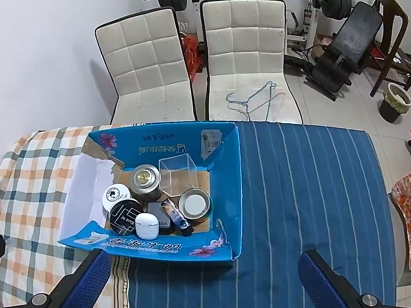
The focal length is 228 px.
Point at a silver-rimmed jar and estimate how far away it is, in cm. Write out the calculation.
Position in the image: (194, 203)
Opposite edges: (179, 209), (210, 199)
Span in the image = sqrt((210 - 179)^2 + (209 - 199)^2) = 33 px
Actual span: about 6.3 cm
Distance = focal length * actual span / span in the image = 228 * 6.3 / 33 = 43.5 cm
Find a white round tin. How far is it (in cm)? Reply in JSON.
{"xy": [116, 194], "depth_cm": 46.0}
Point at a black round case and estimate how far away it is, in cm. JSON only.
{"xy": [125, 217], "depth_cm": 43.2}
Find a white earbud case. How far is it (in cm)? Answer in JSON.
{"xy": [146, 224], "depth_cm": 40.8}
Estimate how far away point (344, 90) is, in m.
1.55
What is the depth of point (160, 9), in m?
0.77
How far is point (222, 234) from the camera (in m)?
0.40
